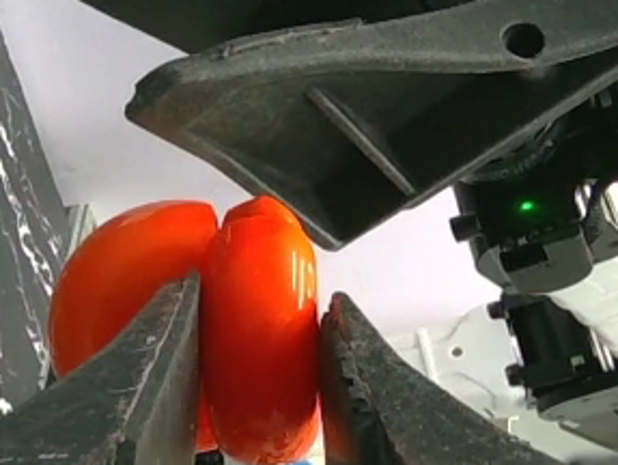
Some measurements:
[request] Report the depth value at the red charging case seen at (123, 280). (in cm) Number only.
[reply] 14.9
[request] how far behind the spot at (188, 455), depth-wise, is the spot at (485, 123) in cm? Number only.
[reply] 6.7
[request] how far between the spot at (18, 371) and the red charging case seen at (123, 280)
(in cm) Number only.
[reply] 47.0
[request] Estimate the camera's range to the spot at (106, 54). (in cm) Number only.
[reply] 73.2
